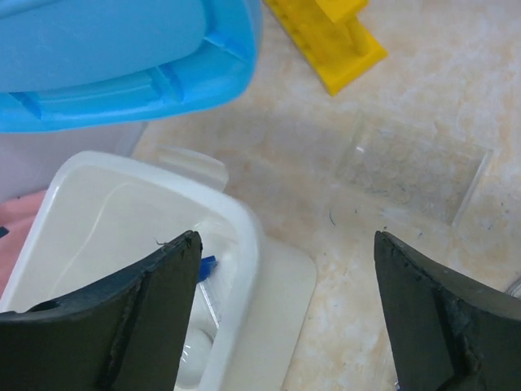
Is the blue lid at (x=51, y=64) inside 400 mm of the manipulator's finger tips? yes
Sideways adjustment for the yellow holed rack at (x=342, y=50) in mm? Number only. Positive means right. +65
After going 200 mm forward, am I still short of the yellow holed rack at (x=342, y=50)? yes
